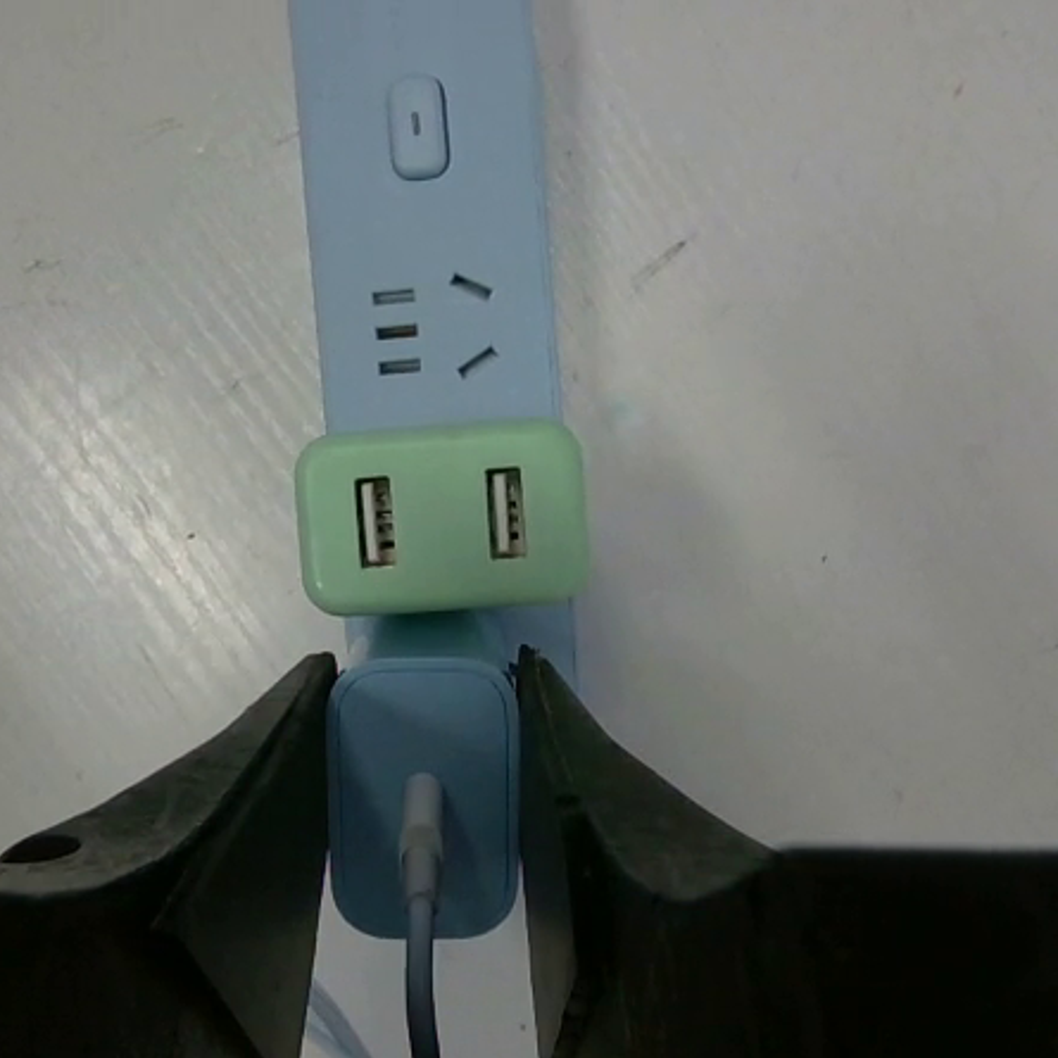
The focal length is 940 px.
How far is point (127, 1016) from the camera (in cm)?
6.1
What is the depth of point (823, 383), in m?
0.193
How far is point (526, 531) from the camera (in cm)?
12.6
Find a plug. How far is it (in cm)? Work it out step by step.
Position in the image: (443, 519)
Endpoints: (301, 529), (583, 507)
Size in pixels = √((583 − 301)² + (529 − 507)²) = 283 px
Real size ≈ 3.8 cm
Depth = focal length × real size ÷ size in pixels = 940 × 3.8 ÷ 283 = 12.6 cm
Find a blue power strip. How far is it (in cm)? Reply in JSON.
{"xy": [417, 86], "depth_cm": 16.3}
